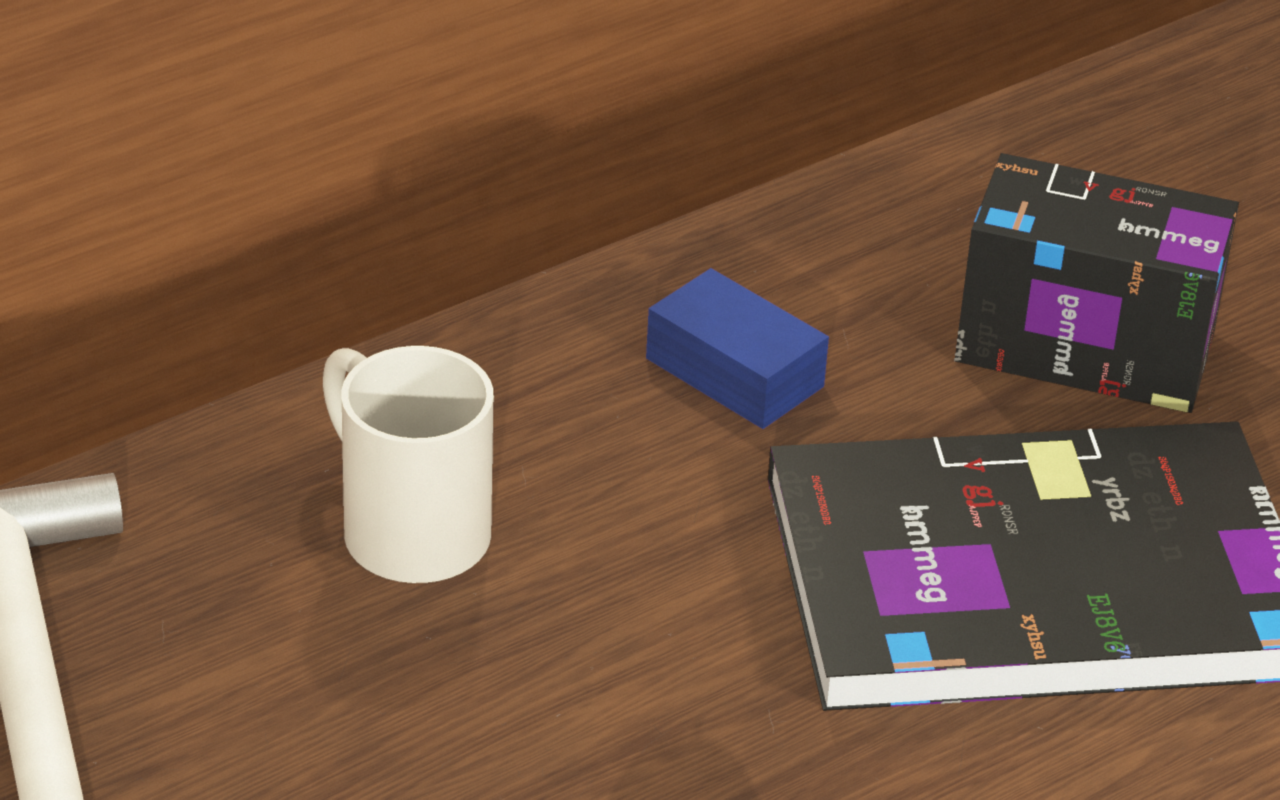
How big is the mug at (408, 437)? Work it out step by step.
True span ≈ 10.4 cm
Endpoints: (408, 346), (408, 581)
Span in the image = 581 − 346 = 235 px
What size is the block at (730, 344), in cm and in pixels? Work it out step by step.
True span ≈ 8.5 cm
Endpoints: (659, 301), (813, 393)
Span in the image = √((813 − 659)² + (393 − 301)²) = 179 px
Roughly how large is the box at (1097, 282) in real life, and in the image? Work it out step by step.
True span ≈ 11.9 cm
Endpoints: (968, 256), (1218, 308)
Span in the image = √((1218 − 968)² + (308 − 256)²) = 255 px
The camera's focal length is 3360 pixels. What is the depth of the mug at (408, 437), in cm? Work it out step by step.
Distance = focal length × true span ÷ span in the image = 3360 × 10.4 ÷ 235 = 148.7 cm
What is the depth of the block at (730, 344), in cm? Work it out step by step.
Distance = focal length × true span ÷ span in the image = 3360 × 8.5 ÷ 179 = 159.6 cm
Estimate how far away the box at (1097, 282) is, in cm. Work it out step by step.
Distance = focal length × true span ÷ span in the image = 3360 × 11.9 ÷ 255 = 156.8 cm
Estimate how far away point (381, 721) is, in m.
1.422
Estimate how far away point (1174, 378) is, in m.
1.591
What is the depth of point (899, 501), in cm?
151.3
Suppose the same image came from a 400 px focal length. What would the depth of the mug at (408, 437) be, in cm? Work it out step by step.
Distance = focal length × true span ÷ span in the image = 400 × 10.4 ÷ 235 = 17.7 cm
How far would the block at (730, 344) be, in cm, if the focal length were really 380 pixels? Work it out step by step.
Distance = focal length × true span ÷ span in the image = 380 × 8.5 ÷ 179 = 18.0 cm
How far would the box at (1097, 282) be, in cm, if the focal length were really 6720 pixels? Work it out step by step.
Distance = focal length × true span ÷ span in the image = 6720 × 11.9 ÷ 255 = 313.6 cm
